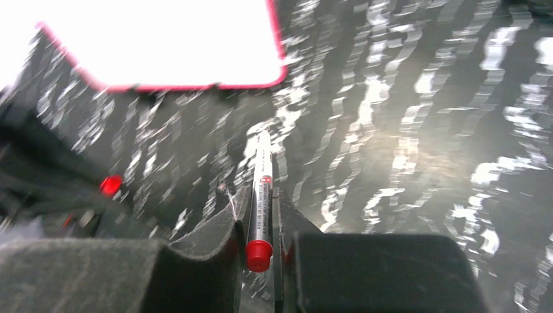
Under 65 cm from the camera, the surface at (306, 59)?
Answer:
yep
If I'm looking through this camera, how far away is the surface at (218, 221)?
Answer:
9.5 cm
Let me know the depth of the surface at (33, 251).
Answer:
3.3 cm
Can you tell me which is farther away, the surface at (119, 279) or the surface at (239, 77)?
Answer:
the surface at (239, 77)
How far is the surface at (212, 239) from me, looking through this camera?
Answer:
7.8 cm
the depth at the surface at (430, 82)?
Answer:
34.2 cm
